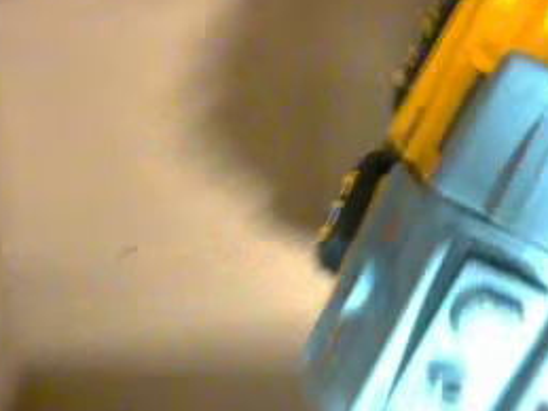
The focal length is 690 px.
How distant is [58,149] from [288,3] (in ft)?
0.241

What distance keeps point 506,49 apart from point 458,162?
2.5 cm

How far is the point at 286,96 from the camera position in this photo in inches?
7.18

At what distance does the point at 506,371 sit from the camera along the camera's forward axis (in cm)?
11.2

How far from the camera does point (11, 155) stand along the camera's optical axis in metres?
0.200

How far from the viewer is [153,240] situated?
199 millimetres

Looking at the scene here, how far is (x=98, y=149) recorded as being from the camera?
7.68 inches

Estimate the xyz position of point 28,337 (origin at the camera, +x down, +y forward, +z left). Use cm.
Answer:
(3.8, 21.3, 6.9)

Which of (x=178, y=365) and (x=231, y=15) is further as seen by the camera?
(x=178, y=365)

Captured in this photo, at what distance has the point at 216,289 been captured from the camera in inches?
7.82

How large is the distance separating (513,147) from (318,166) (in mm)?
82

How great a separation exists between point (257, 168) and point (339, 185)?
2.2 cm

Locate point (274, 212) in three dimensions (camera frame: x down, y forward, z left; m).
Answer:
(0.002, 0.190, -0.001)

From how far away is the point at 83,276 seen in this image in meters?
0.205

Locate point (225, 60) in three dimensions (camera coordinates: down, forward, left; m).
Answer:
(-0.037, 0.183, 0.012)

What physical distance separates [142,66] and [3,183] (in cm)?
5.2

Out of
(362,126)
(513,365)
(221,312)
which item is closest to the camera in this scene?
(513,365)

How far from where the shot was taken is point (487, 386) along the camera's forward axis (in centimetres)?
11.3

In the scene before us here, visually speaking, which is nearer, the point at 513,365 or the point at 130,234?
the point at 513,365

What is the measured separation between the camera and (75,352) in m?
0.211

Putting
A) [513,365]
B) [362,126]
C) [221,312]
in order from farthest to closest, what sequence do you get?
[221,312] > [362,126] > [513,365]

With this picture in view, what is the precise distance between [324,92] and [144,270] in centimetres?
7.1

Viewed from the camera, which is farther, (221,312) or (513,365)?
(221,312)
